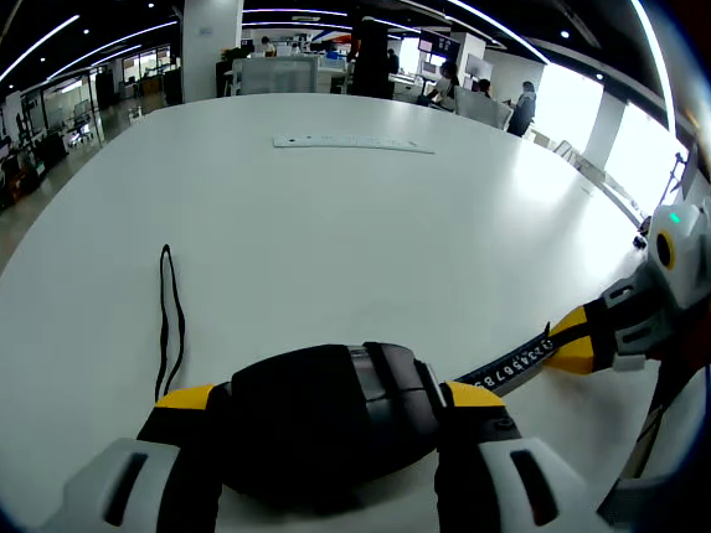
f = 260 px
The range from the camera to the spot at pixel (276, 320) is 6 inches.
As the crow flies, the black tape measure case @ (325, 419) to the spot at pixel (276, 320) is 4 inches.
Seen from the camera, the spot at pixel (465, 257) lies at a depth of 10 inches.
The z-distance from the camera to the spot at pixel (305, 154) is 14 inches.
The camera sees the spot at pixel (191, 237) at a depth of 8 inches.
